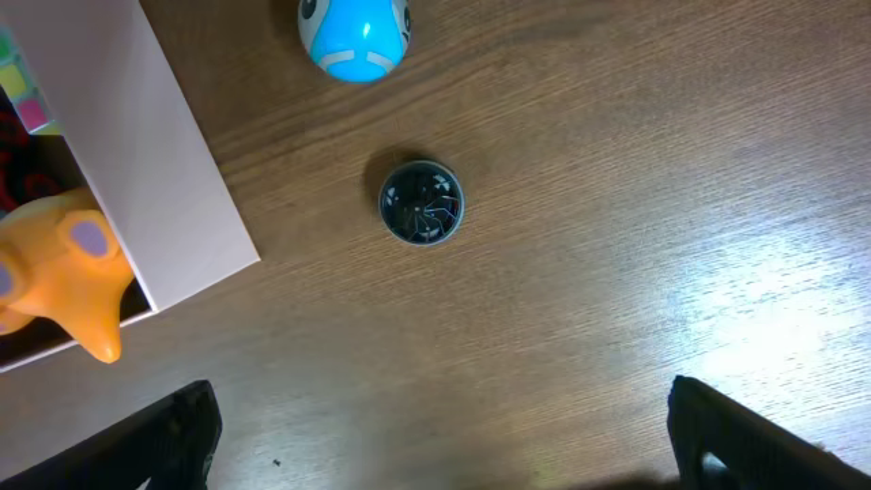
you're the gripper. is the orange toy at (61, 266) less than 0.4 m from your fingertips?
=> Yes.
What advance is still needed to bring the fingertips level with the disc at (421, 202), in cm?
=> 18.1
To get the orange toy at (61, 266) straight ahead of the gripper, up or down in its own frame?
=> down
